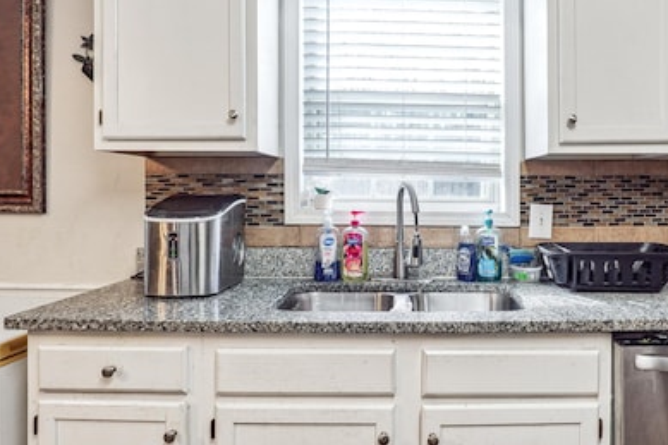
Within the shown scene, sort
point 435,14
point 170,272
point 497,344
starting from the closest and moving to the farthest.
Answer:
1. point 497,344
2. point 170,272
3. point 435,14

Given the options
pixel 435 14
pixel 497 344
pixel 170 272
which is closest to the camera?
pixel 497 344

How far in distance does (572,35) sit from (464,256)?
798 millimetres

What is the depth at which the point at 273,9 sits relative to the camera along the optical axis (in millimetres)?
2106

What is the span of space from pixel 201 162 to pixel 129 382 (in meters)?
0.92

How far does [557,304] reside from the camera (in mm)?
1633

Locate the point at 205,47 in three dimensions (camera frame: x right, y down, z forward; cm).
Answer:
(-39, -54, 192)

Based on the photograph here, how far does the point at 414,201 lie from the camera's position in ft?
6.57

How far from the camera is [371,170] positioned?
2.25 m

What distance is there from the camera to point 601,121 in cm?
181

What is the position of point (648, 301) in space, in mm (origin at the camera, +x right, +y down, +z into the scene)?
(894, 226, 1630)

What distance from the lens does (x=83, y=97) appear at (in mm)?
2363

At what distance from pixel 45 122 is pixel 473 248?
1.62m

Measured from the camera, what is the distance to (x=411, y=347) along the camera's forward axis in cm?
150

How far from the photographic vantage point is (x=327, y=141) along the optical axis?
2.26 m

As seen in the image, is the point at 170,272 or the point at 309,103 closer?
the point at 170,272

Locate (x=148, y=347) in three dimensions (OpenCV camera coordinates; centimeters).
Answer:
(-45, 31, 157)

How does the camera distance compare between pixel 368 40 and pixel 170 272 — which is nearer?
pixel 170 272

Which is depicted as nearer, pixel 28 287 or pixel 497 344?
pixel 497 344

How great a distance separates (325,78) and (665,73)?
1168mm

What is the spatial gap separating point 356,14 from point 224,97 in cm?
64

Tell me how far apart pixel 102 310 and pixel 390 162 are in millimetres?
1090

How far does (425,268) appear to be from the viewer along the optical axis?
2.14m
